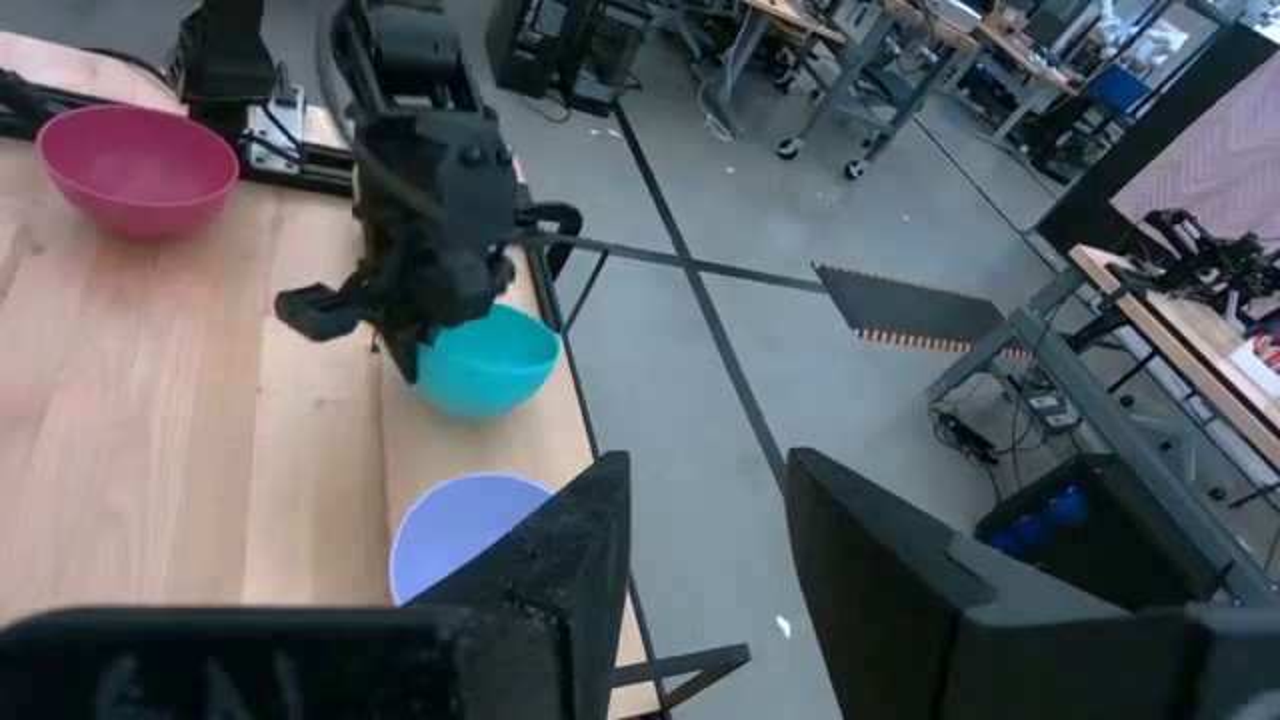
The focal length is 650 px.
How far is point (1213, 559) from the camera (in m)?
1.766
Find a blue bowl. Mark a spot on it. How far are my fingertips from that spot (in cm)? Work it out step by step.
Where the fingertips would meet: pixel (705, 477), depth: about 10.9 cm
Blue bowl: pixel (469, 363), depth: about 51.6 cm
Forward = object depth - fingertip depth = 51.6 - 10.9 = 40.7 cm
Right of the fingertips: about -14.9 cm
Down from the fingertips: about -2.1 cm
Distance = sqrt(forward^2 + right^2 + down^2) = sqrt(40.7^2 + (-14.9)^2 + (-2.1)^2) = 43.4 cm
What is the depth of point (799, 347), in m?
2.537
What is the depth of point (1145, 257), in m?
2.395
